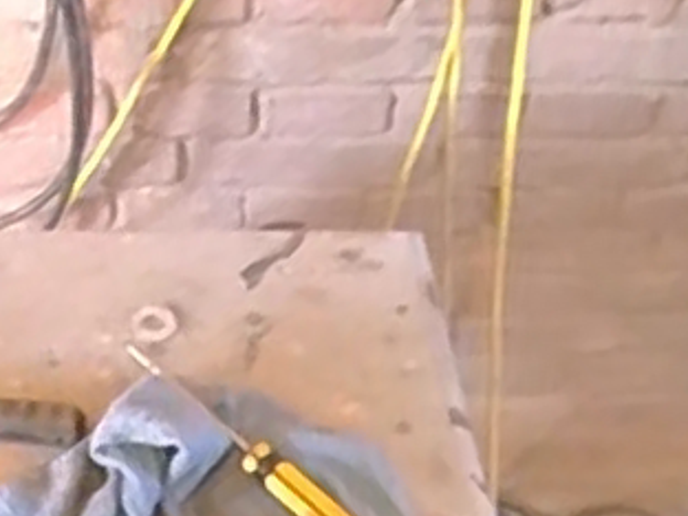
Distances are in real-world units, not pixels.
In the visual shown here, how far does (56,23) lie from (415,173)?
0.39 metres

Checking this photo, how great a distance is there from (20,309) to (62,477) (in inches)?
5.82

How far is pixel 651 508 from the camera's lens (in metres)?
1.75

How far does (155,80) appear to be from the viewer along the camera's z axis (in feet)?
3.77

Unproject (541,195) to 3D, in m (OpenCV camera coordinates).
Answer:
(0.202, -0.065, 1.310)

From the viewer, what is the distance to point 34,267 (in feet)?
2.40

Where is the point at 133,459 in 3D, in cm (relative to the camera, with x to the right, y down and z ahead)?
(-10.3, 9.9, 60.1)

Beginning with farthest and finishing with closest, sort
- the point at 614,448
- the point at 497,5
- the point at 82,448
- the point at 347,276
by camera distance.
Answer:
1. the point at 614,448
2. the point at 497,5
3. the point at 347,276
4. the point at 82,448

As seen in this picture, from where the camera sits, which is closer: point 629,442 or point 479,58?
point 479,58

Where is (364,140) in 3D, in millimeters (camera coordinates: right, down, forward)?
(20, -117, 1235)

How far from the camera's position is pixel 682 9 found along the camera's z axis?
1.19 meters

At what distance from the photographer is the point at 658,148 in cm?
129.6

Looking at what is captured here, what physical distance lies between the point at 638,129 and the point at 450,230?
0.687 feet

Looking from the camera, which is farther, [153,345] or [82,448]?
[153,345]

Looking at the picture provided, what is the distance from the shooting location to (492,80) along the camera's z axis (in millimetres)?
1206

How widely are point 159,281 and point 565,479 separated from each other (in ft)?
3.40

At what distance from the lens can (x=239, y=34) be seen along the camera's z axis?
1.14 meters

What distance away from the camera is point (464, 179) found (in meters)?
1.27

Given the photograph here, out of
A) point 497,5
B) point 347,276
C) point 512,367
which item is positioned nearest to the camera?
point 347,276

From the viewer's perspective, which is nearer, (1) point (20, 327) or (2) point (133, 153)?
(1) point (20, 327)

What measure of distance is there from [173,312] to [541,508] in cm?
109.7

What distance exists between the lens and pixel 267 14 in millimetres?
1128

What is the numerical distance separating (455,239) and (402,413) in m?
0.64
